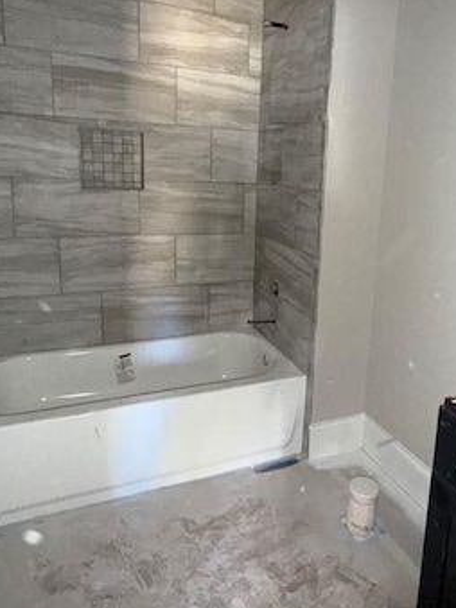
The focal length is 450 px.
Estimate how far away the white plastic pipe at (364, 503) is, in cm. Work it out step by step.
Edge pixels: (366, 476), (357, 536)
True size ≈ 23.3 cm
Apparent size = √((366 - 357)² + (536 - 476)²) = 61 px
Distance from the camera = focal length · true size / apparent size = 450 · 23.3 / 61 = 171.9 cm
